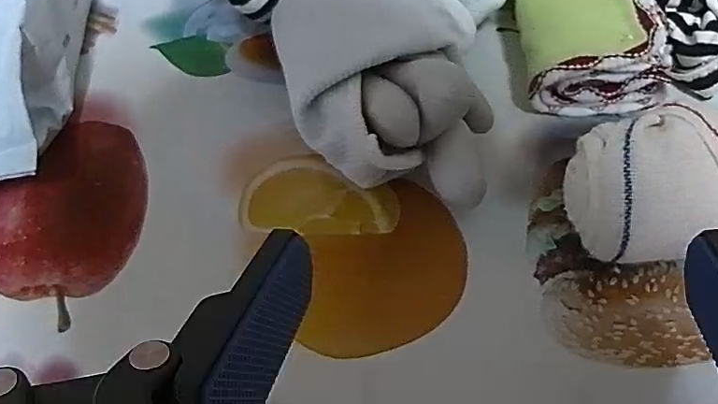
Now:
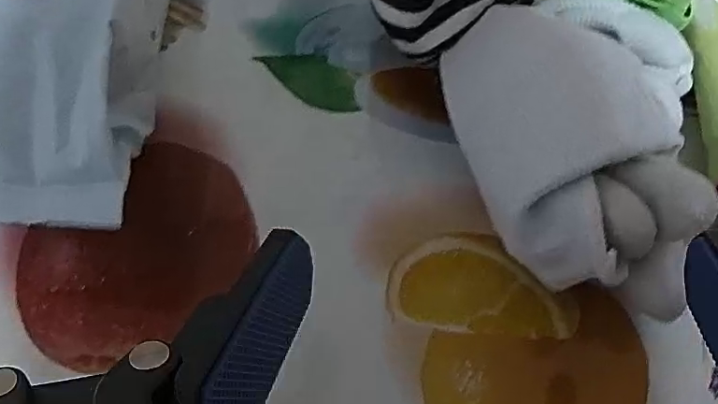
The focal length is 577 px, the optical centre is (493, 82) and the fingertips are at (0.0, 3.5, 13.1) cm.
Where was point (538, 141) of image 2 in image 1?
[314, 57]
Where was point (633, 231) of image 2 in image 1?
[394, 118]
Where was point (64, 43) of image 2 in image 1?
out of view
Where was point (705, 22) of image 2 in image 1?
out of view
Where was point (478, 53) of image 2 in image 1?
[289, 2]
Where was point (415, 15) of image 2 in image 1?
out of view
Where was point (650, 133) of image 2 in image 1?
[409, 36]
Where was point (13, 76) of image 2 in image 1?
out of view
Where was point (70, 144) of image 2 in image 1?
out of view
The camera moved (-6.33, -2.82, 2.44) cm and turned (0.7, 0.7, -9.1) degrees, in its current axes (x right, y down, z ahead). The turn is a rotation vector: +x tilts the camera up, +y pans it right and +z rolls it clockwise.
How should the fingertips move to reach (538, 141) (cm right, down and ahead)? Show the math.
Same point in image 1: (314, 57)
Lens distortion: small
Corrected for the turn = (314, 57) rotated by (-0.7, -0.7, 9.1) degrees = (312, 35)
Shift in x = 312 − 538 = -226 px
Pixels from centre = 312 − 493 = -181 px
Depth = (focal length × move right − pixels from centre × move ahead) / shift = (577 × (-6.33) − (-181) × 2.44) / (-226) = (-3652.41 − (-441.64)) / (-226) = -3210.77 / (-226) = 14.2 cm
Right of the camera = (x − centre x) × depth / focal length = (538 − 493) × 14.2 / 577 = 1.1 cm
Down from the camera = (y − centre y) × depth / focal length = (141 − 82) × 14.2 / 577 = 1.5 cm
Offset = (right, down, depth) − fingertips = (1.1, 1.5, 14.2) − (0.0, 3.5, 13.1) = (1.1, -2.0, 1.1) cm
If I closed now, would that point be between the fingertips? no
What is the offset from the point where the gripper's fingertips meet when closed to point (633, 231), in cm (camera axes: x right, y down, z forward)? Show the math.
Same point in image 1: (394, 118)
Lens distortion: small
Corrected for the turn = (394, 118) rotated by (-0.7, -0.7, 9.1) degrees = (382, 108)
Shift in x = 382 − 633 = -251 px
Pixels from centre = 382 − 493 = -111 px
Depth = (focal length × move right − pixels from centre × move ahead) / shift = (577 × (-6.33) − (-111) × 2.44) / (-251) = (-3652.41 − (-270.84)) / (-251) = -3381.57 / (-251) = 13.5 cm
Right of the camera ≈ 3.4 cm
Down from the camera ≈ 3.6 cm
Offset = (right, down, depth) − fingertips = (3.4, 3.6, 13.5) − (0.0, 3.5, 13.1) = (3.4, 0.1, 0.4) cm
If I closed now, would that point be between the fingertips? maybe
